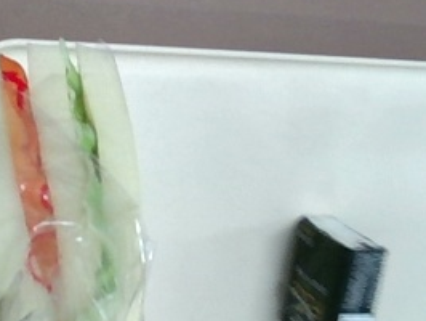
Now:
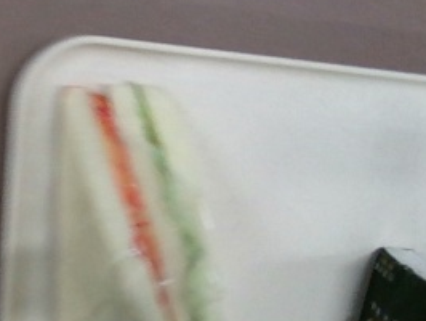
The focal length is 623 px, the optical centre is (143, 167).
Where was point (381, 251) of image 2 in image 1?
[303, 219]
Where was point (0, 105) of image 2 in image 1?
out of view
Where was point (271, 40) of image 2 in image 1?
[184, 33]
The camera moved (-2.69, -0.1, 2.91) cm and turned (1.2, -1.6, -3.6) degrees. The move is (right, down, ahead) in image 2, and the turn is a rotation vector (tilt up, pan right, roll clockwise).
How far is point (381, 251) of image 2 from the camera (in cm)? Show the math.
Match in image 1: (303, 219)
Lens distortion: small
Without the rotation = (303, 219) rotated by (-1.2, 1.6, 3.6) degrees = (318, 243)
Parallax in x = 318 − 381 = -63 px
Pixels from centre = 318 − 143 = 175 px
Depth = (focal length × move right − pixels from centre × move ahead) ÷ parallax = (623 × (-2.69) − 175 × 2.91) ÷ (-63) = (-1675.87 − 509.25) ÷ (-63) = -2185.12 ÷ (-63) = 34.7 cm
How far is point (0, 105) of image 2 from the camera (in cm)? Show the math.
Match in image 1: out of view, so can't triangulate
Depth by eye ≈ 28.2 cm
